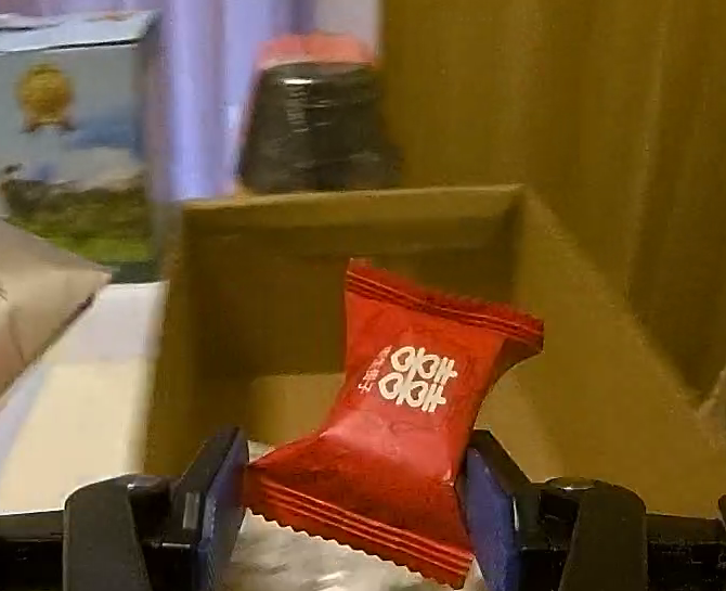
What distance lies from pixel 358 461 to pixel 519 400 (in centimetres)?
40.4

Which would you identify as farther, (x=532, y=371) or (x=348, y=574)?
(x=532, y=371)

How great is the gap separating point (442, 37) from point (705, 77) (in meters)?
0.304

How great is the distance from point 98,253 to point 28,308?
462 millimetres

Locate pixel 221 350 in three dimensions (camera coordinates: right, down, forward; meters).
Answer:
(-0.093, 0.037, 0.531)

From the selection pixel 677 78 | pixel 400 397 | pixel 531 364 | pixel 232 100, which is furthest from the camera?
pixel 232 100

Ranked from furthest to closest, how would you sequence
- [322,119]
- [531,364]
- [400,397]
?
[322,119], [531,364], [400,397]

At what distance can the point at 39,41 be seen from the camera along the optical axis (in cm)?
56.1

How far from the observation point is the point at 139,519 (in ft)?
0.318

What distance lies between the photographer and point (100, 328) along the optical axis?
597 mm

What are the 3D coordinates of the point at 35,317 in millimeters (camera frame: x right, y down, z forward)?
(-84, 6, 197)

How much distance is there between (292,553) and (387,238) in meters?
0.232

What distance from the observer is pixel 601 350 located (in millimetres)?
391

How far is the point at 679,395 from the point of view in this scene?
312 mm

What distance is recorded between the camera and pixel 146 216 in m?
0.626

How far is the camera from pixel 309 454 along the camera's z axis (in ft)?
0.455

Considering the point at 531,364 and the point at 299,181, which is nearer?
the point at 531,364

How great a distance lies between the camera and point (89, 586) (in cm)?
7.3

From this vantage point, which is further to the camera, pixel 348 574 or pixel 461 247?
pixel 461 247

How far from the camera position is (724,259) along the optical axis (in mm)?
937

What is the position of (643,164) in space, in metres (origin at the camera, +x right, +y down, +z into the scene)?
(0.309, -0.142, 0.851)

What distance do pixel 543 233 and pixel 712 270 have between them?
577mm
